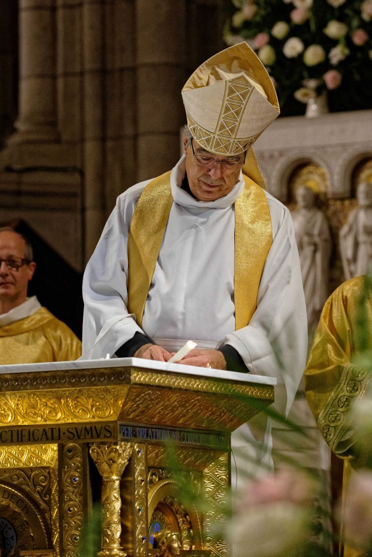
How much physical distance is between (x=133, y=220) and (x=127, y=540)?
7.32 ft

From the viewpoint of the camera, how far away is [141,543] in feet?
15.0

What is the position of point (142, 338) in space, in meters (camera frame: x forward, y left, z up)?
(5.89, 0.13, -0.18)

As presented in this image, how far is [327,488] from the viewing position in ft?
6.25

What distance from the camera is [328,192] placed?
36.5ft

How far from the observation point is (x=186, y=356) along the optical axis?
5.59 meters

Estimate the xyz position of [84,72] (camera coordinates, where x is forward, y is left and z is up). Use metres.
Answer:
(14.31, 0.75, 1.53)

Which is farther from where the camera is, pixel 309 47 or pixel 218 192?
pixel 309 47

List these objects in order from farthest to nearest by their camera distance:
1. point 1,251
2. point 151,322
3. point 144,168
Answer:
point 144,168
point 1,251
point 151,322

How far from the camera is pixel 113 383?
4.48 m

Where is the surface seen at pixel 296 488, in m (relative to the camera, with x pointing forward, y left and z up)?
(1.79, -0.10, -0.20)

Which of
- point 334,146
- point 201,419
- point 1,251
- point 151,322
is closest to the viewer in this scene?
point 201,419

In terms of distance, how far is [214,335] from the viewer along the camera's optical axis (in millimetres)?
6137

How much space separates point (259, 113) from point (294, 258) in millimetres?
497

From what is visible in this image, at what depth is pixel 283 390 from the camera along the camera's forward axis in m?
5.97

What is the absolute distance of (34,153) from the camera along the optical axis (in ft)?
46.2

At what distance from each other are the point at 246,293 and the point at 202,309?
0.17m

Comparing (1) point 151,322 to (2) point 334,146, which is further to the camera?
(2) point 334,146

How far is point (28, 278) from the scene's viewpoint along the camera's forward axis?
958 centimetres

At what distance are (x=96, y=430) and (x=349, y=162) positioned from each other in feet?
21.6

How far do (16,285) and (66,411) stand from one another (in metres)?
4.75

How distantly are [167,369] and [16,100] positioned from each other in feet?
35.4

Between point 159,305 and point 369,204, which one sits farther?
point 369,204
